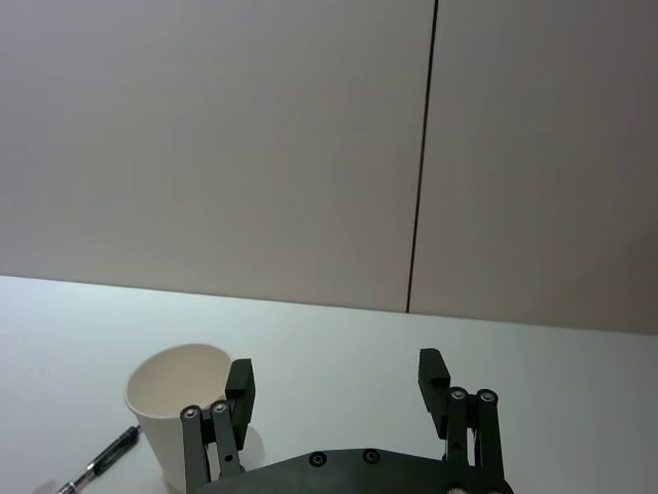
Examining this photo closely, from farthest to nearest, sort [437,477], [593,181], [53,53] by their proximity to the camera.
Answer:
[53,53] > [593,181] > [437,477]

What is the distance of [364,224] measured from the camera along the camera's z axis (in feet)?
1.854

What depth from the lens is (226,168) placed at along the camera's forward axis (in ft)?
1.853

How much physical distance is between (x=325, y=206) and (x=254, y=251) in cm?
13.7

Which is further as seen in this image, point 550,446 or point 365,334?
point 365,334

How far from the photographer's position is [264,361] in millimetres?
526

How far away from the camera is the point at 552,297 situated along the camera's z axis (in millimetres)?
558

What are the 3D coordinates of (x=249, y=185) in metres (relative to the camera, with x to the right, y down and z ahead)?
(-0.109, -0.087, 0.571)

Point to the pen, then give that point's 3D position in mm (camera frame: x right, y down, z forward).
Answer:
(104, 463), at (-217, 211, 391)

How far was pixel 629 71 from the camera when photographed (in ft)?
1.392

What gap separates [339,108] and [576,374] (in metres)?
0.439

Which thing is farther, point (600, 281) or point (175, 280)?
point (175, 280)

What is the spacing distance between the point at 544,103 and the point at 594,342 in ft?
1.068

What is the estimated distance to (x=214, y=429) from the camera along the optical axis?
13.5 cm

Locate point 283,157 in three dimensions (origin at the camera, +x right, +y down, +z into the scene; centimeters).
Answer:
(-5.9, -12.0, 54.3)

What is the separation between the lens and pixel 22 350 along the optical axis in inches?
21.65

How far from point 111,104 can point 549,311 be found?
2.213 feet

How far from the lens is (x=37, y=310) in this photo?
63.1cm

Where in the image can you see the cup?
(180, 412)
